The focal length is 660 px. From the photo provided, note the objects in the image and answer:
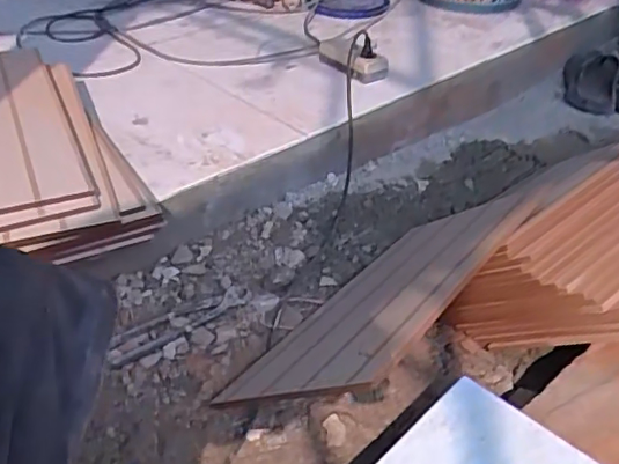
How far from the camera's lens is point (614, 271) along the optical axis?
771mm

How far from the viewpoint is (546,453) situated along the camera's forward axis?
63.3 centimetres

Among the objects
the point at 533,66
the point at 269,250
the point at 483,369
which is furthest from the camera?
the point at 533,66

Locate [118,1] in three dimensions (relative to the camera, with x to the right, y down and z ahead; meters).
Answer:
(-0.448, -0.540, 1.538)

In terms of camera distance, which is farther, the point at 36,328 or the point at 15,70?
the point at 15,70

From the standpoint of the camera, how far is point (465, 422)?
64.6 centimetres

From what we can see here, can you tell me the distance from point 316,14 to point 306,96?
40.8 centimetres

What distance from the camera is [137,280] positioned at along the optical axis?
37.00 inches

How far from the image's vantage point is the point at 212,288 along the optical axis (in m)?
0.925

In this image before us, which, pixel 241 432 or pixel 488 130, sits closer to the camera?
pixel 241 432

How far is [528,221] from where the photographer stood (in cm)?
85.0

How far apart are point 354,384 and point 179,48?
1.008m

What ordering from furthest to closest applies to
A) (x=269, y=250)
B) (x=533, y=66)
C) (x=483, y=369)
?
1. (x=533, y=66)
2. (x=269, y=250)
3. (x=483, y=369)

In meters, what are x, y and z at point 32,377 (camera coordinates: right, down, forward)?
(-0.141, 0.074, 0.334)

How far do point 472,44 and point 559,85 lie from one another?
0.277 meters

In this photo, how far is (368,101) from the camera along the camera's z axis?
120.3 centimetres

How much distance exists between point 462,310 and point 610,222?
21.6cm

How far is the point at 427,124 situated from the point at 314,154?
1.125ft

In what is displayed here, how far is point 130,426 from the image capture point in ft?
2.401

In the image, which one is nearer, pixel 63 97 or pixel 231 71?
pixel 63 97

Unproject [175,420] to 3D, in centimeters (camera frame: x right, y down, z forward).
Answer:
(-15.3, 21.5, 75.3)

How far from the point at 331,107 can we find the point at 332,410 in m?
0.551

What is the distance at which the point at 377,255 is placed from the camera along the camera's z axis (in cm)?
103.9
